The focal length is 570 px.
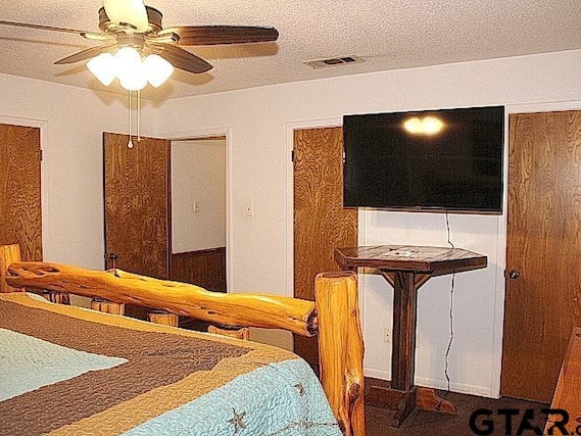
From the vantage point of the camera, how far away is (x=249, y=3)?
2538mm

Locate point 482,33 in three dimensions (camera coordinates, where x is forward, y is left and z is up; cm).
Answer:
(300, -102, 98)

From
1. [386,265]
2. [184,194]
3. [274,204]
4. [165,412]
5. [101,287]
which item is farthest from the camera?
[184,194]

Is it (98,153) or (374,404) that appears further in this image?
(98,153)

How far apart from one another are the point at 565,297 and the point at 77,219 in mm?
3585

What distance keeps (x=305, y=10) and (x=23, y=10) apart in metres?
1.31

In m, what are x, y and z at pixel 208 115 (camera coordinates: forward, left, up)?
(4.82, 0.70, 0.87)

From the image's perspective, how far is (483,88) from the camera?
366cm

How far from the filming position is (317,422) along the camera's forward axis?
168 cm

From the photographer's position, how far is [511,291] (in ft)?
12.0

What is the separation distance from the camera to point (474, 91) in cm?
370

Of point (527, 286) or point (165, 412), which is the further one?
point (527, 286)

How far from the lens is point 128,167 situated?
476 centimetres

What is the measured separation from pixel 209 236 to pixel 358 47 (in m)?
3.11

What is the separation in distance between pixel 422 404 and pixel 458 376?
43cm

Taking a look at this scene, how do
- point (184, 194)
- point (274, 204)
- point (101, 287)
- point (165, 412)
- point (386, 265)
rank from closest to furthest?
point (165, 412), point (101, 287), point (386, 265), point (274, 204), point (184, 194)

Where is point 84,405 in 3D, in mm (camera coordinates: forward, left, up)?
(1343, 491, -447)

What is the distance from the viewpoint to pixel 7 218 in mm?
4026

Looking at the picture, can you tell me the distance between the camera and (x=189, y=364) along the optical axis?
5.35 ft

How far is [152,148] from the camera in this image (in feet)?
16.3

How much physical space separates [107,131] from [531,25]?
11.0 feet

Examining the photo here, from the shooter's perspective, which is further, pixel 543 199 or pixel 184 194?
pixel 184 194

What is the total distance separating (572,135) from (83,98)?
359 centimetres
